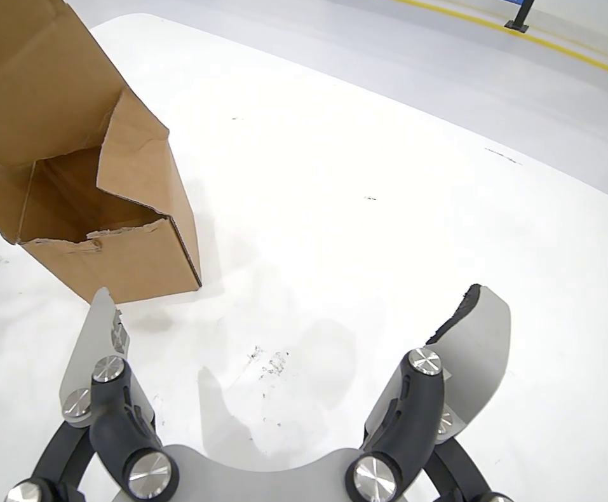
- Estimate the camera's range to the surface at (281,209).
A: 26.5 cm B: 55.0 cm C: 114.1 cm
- A: 26.5 cm
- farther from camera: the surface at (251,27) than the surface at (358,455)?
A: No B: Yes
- B: Yes
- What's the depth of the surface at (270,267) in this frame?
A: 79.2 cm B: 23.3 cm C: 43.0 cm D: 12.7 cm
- B: 23.3 cm
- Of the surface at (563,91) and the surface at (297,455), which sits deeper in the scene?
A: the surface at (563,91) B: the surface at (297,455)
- A: the surface at (563,91)
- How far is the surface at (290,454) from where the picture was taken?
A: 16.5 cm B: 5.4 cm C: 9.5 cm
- A: 16.5 cm
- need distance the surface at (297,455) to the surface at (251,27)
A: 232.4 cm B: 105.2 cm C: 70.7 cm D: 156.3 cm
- A: 232.4 cm
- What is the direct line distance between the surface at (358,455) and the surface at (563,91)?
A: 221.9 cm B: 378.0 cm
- A: 221.9 cm
